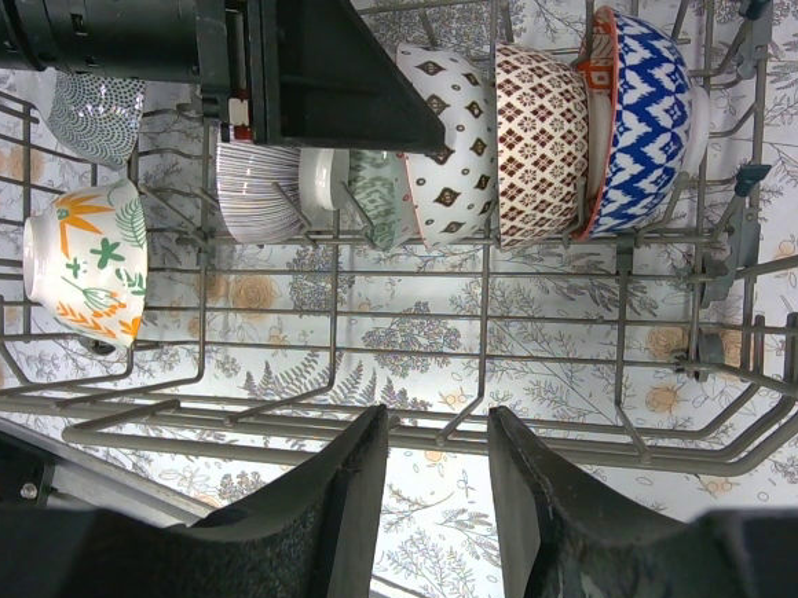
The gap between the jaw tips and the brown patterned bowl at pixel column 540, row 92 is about 180 mm.
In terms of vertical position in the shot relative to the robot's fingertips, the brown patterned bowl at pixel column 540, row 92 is further up.
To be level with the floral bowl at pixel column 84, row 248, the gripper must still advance 173 mm.
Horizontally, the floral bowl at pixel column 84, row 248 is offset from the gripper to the left.
